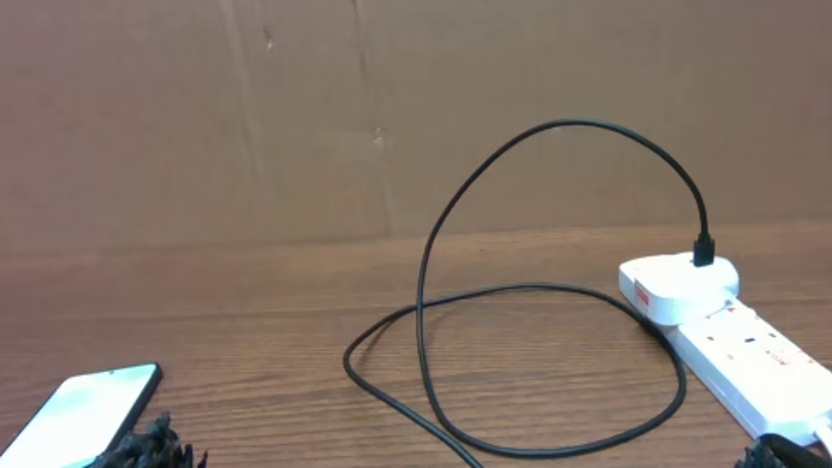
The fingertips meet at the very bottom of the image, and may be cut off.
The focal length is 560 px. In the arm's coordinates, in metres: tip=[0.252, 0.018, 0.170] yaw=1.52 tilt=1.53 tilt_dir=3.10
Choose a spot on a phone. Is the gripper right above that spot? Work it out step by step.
Phone: pixel (91, 410)
Where the gripper would land: below the picture
Error right in the picture ≈ -0.297 m
Error up in the picture ≈ 0.232 m
Picture right, in the arm's axes = (cos(yaw), sin(yaw)) = (cos(1.52), sin(1.52)) = (0.051, 0.999)
Picture up, in the arm's axes = (-sin(yaw), cos(yaw)) = (-0.999, 0.051)
Move = error right × picture right + error up × picture up = -0.297 × (0.051, 0.999) + 0.232 × (-0.999, 0.051) = (-0.247, -0.285) m
Target = tip + move = (0.252, 0.018) + (-0.247, -0.285) = (0.005, -0.267) m
Distance to move = √((-0.247)² + (-0.285)²) = 0.377 m
Lined up (within 0.02 m)? 0.377 ≥ 0.02, so no
